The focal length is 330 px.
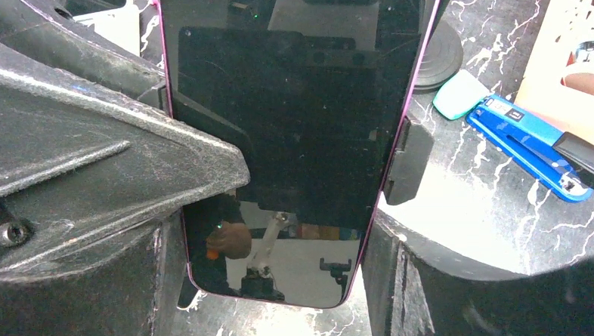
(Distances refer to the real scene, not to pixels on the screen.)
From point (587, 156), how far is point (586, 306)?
15.32 inches

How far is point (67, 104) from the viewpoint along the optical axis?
0.277 ft

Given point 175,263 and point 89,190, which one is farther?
point 89,190

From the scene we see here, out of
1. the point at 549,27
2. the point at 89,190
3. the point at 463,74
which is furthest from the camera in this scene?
the point at 549,27

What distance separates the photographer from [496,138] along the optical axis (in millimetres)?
385

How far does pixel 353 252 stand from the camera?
87 mm

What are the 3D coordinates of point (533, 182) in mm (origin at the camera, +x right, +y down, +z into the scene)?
(272, 17, 377)

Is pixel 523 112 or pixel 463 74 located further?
pixel 463 74

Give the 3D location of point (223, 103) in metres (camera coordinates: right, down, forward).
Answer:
(-0.022, -0.019, 0.096)

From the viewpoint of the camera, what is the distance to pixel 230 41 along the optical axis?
8.8 cm

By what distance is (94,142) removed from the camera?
90 mm

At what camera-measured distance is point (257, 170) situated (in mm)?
105

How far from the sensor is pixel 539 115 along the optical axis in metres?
0.36

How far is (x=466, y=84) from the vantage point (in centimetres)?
39.2

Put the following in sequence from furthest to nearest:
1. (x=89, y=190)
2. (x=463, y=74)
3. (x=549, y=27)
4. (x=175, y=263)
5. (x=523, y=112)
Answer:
(x=549, y=27)
(x=463, y=74)
(x=523, y=112)
(x=89, y=190)
(x=175, y=263)

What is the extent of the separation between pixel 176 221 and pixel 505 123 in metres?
0.38

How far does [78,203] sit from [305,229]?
7.3cm

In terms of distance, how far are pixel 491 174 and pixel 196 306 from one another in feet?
1.27

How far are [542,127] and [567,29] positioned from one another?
0.17 m

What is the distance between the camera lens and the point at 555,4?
1.416ft

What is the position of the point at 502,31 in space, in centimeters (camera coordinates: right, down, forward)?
(27.0, -18.0, 43.2)

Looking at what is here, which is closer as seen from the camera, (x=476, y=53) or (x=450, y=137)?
(x=450, y=137)

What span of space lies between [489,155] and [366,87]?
1.194 feet
